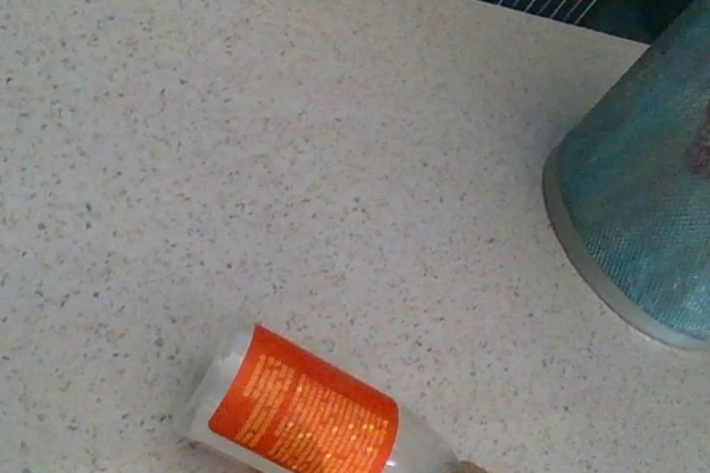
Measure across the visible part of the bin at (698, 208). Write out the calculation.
Physical size ≈ 23.6 cm
Edge pixels: (683, 11), (683, 346)
Size in pixels = 346 − 11 = 335 px
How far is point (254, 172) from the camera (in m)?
0.383
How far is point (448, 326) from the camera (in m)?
0.390
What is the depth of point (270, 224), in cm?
36.9
